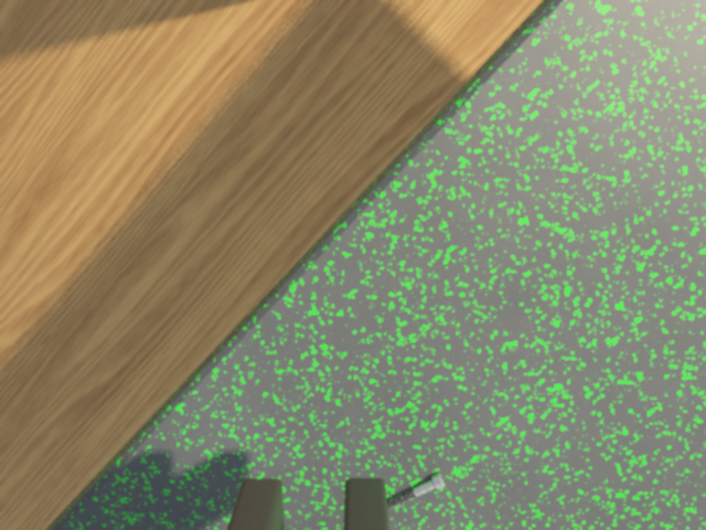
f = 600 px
**Length of the straight line joining the point at (238, 52) and the bolt near (417, 491)? In centimeters, please. Leave out the unit.**
84.4

**Length of the straight line joining the point at (459, 425) and the point at (488, 184)? In centimeters, please. Leave out the unit.**
7.9

**Length of the straight line joining the point at (417, 120) and the point at (495, 124)? In centimeters, please. Leave out the unit.**
78.3

**Length of the straight line joining the point at (151, 246) and the point at (175, 157)? In centimeters, please. Leave out the unit.**
15.5

**The point at (175, 157) and the bolt near (417, 491): which is further from the camera?**
point at (175, 157)

**Depth to the point at (488, 184), please. In centimeters, please. Leave out the unit.**
17.8

